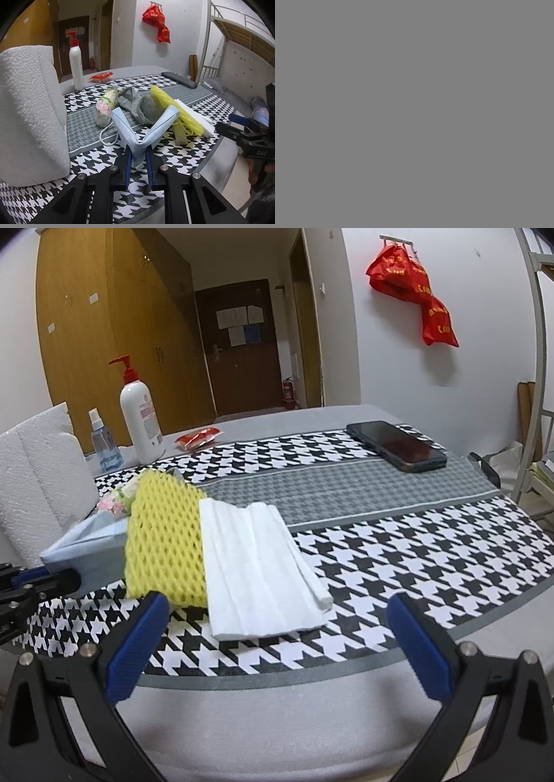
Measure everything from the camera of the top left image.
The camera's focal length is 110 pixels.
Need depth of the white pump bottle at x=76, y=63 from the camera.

24.3 cm

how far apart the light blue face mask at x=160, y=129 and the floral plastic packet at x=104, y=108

11.0 cm

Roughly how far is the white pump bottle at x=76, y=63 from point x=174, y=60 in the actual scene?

184.3 cm

